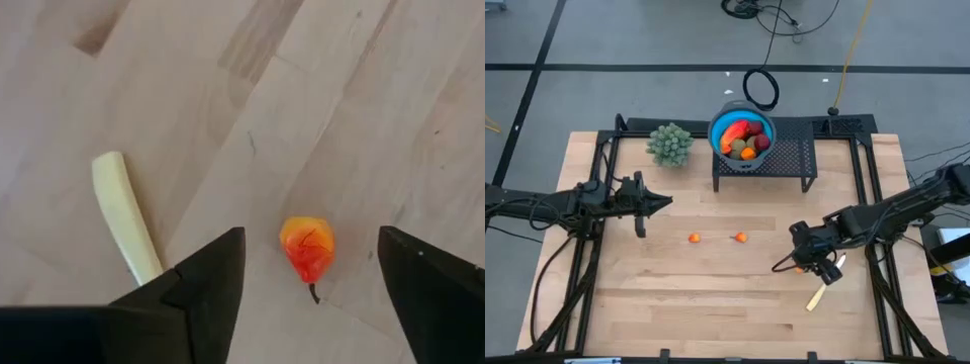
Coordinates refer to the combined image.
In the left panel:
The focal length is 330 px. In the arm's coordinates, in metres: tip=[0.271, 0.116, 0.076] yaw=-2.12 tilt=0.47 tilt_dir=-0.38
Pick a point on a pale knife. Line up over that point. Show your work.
Pale knife: pixel (124, 218)
Going straight down, the gripper lands at: (309, 233)
Error right in the picture ~ -0.102 m
Error up in the picture ~ 0.006 m
Picture right, in the arm's axes = (cos(yaw), sin(yaw)) = (cos(-2.12), sin(-2.12)) = (-0.522, -0.853)
Picture up, in the arm's axes = (-sin(yaw), cos(yaw)) = (0.853, -0.522)
Move = error right * picture right + error up * picture up = -0.102 * (-0.522, -0.853) + 0.006 * (0.853, -0.522) = (0.058, 0.084) m
Goal = tip + move = (0.271, 0.116) + (0.058, 0.084) = (0.329, 0.200) m
Distance to move = sqrt(0.058**2 + 0.084**2) = 0.102 m
Lined up before moving (within 0.02 m)? 0.102 >= 0.02, so no
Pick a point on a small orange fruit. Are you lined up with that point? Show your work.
Small orange fruit: pixel (307, 248)
Going straight down, the gripper lands at: (309, 233)
Error right in the picture ~ -0.001 m
Error up in the picture ~ -0.008 m
Picture right, in the arm's axes = (cos(yaw), sin(yaw)) = (cos(-2.12), sin(-2.12)) = (-0.522, -0.853)
Picture up, in the arm's axes = (-sin(yaw), cos(yaw)) = (0.853, -0.522)
Move = error right * picture right + error up * picture up = -0.001 * (-0.522, -0.853) + (-0.008) * (0.853, -0.522) = (-0.006, 0.005) m
Goal = tip + move = (0.271, 0.116) + (-0.006, 0.005) = (0.265, 0.121) m
Distance to move = sqrt((-0.006)**2 + 0.005**2) = 0.008 m
Lined up (within 0.02 m)? 0.008 < 0.02, so yes
